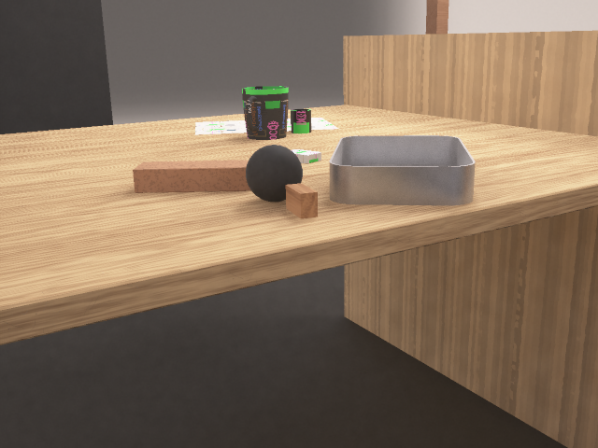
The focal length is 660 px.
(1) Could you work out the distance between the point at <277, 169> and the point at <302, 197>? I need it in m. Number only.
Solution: 0.060
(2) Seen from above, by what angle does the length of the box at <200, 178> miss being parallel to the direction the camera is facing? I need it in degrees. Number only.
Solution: 89
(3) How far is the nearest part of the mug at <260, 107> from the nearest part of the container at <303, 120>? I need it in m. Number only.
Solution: 0.025
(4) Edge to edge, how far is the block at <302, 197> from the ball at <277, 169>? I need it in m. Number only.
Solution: 0.005
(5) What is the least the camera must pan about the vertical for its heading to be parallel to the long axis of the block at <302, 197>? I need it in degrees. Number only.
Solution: 19
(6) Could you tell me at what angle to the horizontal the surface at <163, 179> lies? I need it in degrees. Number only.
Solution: 90
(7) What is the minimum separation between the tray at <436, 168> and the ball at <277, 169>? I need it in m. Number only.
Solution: 0.032
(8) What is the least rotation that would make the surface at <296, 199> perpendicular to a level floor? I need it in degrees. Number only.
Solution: 0
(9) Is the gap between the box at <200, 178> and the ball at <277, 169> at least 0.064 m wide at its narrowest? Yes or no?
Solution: No.
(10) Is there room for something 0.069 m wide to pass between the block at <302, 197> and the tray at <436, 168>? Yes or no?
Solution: No.
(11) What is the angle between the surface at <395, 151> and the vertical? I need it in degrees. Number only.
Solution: 0
